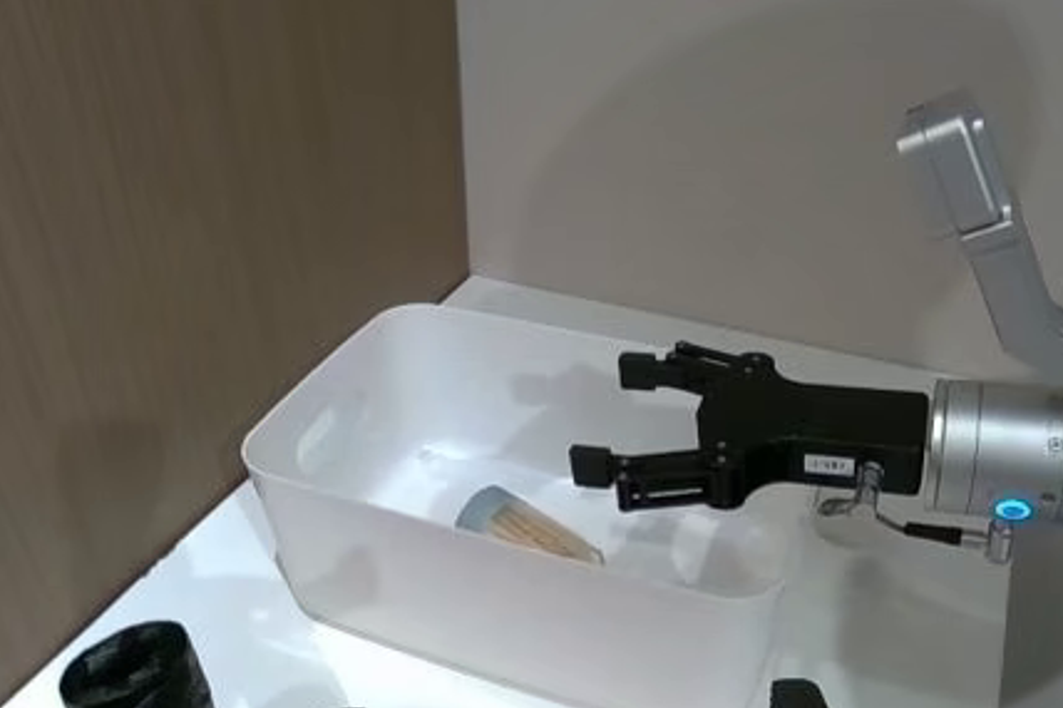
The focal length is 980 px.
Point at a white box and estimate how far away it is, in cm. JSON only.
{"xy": [440, 406], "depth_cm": 69.4}
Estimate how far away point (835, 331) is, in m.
0.82
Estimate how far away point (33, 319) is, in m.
0.50
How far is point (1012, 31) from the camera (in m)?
0.65
